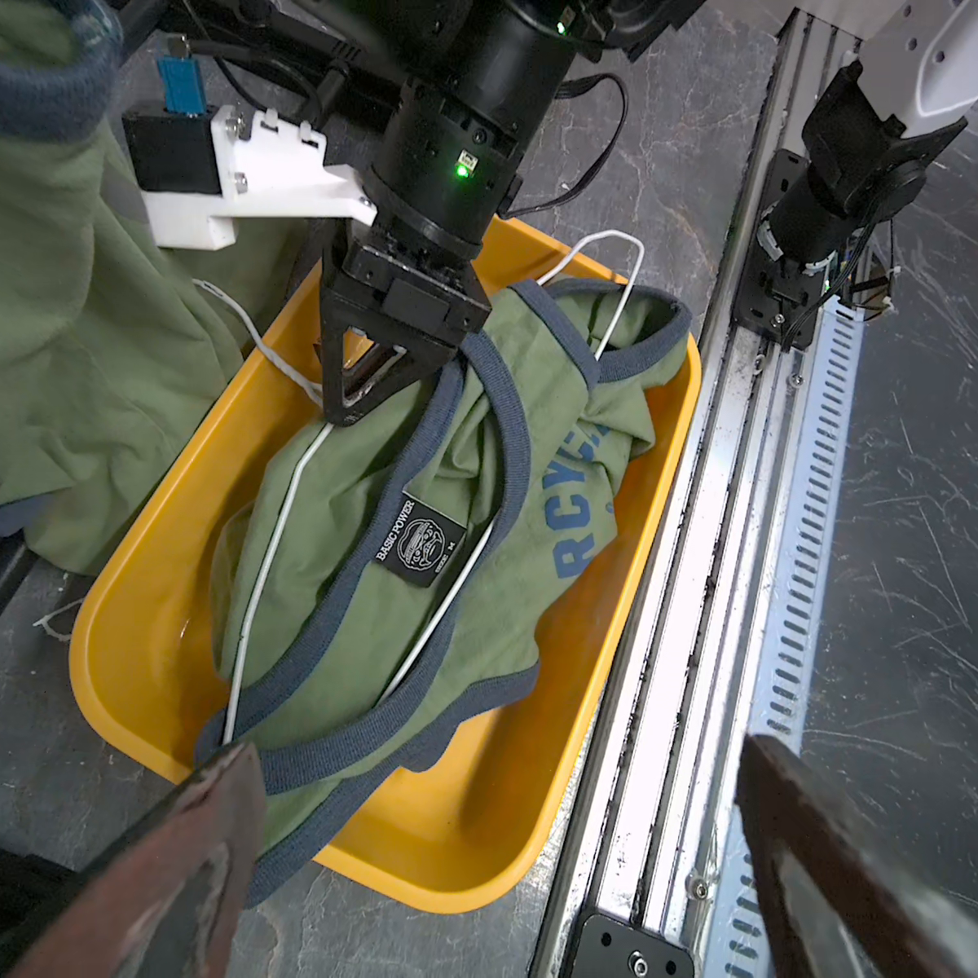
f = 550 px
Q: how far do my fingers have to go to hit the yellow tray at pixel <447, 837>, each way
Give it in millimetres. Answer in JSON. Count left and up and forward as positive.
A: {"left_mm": 28, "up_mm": -222, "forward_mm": 123}
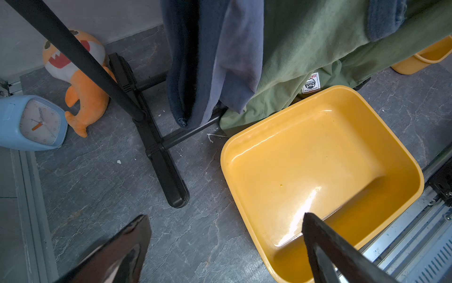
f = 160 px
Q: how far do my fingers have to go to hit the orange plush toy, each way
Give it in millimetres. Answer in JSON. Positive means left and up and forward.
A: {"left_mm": 306, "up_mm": 14, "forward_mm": 282}
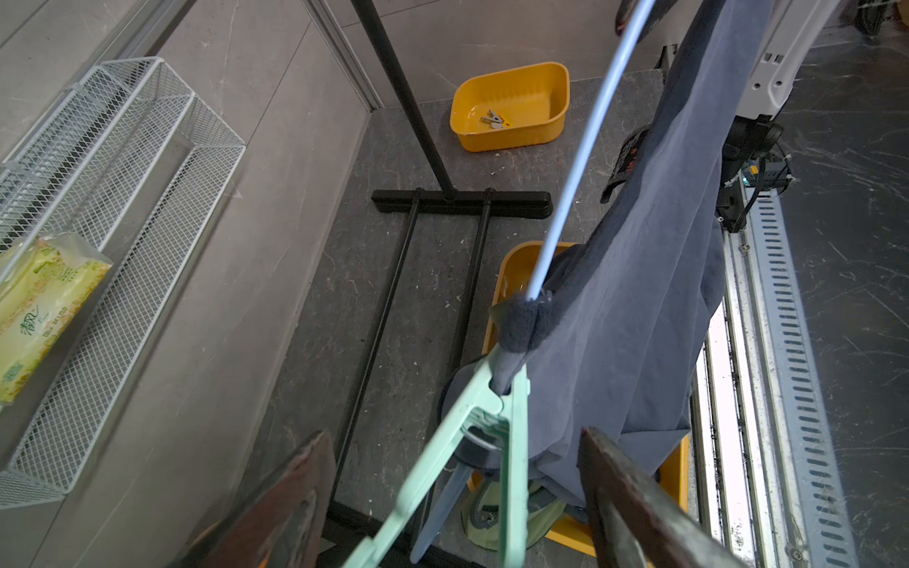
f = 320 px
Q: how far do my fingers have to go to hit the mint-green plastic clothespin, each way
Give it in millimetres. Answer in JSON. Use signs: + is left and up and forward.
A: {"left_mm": -10, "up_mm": 9, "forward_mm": 6}
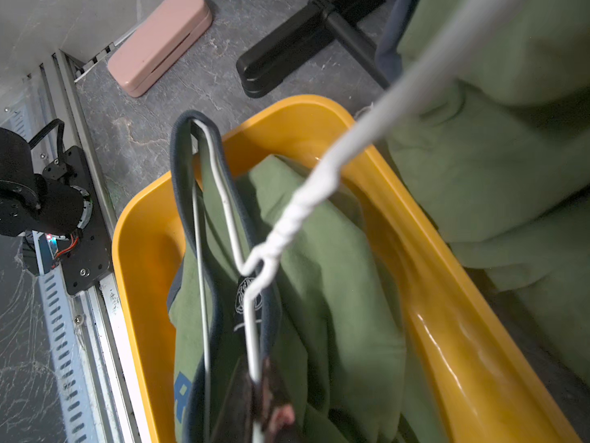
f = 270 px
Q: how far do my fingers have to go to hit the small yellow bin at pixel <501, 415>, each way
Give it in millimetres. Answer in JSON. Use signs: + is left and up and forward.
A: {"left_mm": -163, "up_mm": -110, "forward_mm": 48}
